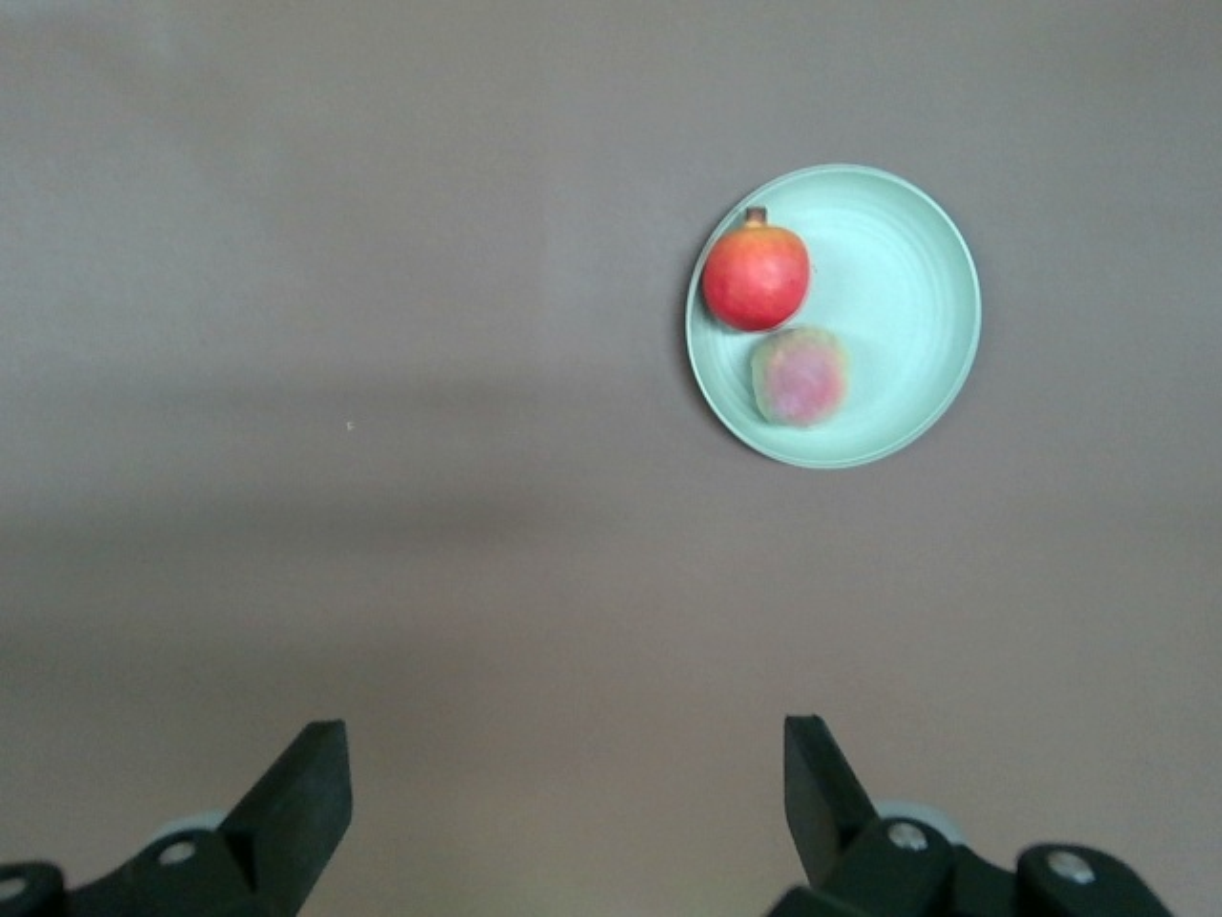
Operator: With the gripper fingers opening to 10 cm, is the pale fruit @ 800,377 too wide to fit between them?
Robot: No
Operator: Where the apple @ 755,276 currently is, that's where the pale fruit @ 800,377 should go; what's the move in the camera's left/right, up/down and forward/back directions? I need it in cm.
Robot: Left: 3.5 cm, then up: 7.1 cm, then back: 1.1 cm
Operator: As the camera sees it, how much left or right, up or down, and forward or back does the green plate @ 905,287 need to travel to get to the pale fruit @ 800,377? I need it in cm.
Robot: Left: 9.2 cm, then down: 7.5 cm, then back: 3.7 cm
